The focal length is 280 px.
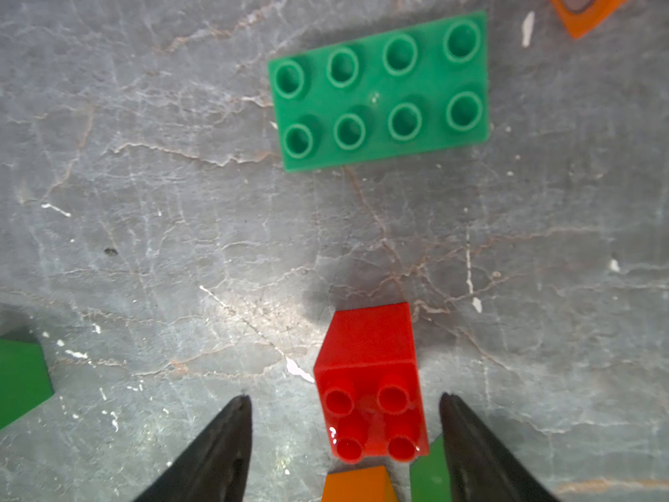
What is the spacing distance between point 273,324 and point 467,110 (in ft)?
0.358

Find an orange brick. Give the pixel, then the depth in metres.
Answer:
(358, 484), 0.134 metres

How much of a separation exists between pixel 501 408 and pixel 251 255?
0.126 metres

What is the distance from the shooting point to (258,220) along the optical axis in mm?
121

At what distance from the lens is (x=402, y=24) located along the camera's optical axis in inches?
3.73

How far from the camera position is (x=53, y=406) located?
0.173m

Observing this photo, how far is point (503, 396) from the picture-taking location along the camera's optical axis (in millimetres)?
118

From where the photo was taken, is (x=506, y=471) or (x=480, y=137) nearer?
(x=506, y=471)

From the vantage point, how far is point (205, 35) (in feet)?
0.352

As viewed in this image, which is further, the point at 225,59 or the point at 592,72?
the point at 225,59

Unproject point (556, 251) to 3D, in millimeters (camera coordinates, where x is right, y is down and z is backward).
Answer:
(82, 0, -101)

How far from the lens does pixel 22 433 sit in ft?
0.605

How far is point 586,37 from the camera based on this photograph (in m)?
0.085

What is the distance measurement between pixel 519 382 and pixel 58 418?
9.96 inches

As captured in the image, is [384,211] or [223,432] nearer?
[223,432]

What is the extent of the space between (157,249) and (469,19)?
0.144 m

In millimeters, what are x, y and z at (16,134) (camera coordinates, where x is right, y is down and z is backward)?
(-144, -49, -134)

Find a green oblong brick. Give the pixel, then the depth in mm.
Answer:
[381,90], 83 mm

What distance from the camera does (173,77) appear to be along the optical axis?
0.372ft

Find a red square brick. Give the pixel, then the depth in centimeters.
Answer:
(368, 348), 9.3 centimeters
